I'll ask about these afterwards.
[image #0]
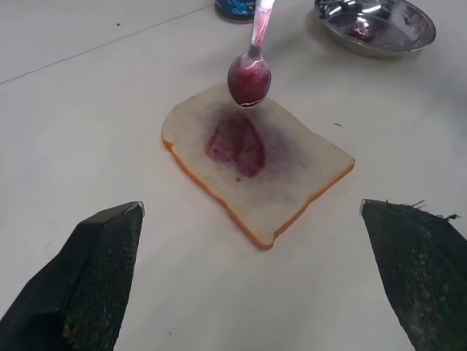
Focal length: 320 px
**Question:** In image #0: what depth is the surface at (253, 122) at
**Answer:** approx. 0.257 m

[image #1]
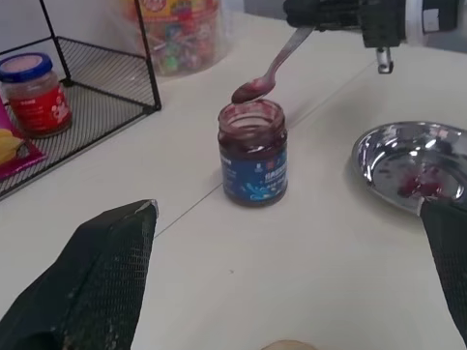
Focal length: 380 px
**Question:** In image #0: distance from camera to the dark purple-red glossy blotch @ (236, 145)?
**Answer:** approx. 0.241 m

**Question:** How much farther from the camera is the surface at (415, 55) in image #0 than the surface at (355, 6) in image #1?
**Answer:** 0.080 m

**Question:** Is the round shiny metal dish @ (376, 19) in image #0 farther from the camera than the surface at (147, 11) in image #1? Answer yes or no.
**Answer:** no

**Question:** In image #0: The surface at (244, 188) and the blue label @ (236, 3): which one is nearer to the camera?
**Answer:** the surface at (244, 188)

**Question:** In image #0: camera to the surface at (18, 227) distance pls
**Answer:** approx. 0.195 m

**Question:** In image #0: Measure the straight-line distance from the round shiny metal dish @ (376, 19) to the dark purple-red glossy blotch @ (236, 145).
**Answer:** approx. 0.295 m

